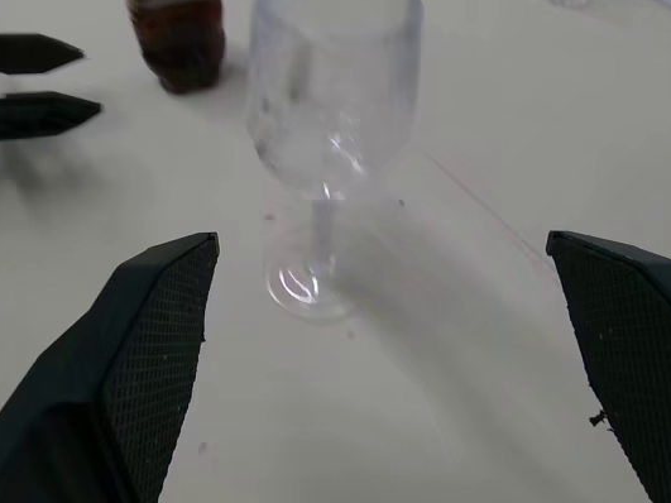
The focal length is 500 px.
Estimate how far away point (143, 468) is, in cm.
6.6
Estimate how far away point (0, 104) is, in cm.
29.5
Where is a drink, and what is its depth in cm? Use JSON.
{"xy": [178, 15], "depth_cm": 35.9}
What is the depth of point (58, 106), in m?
0.308
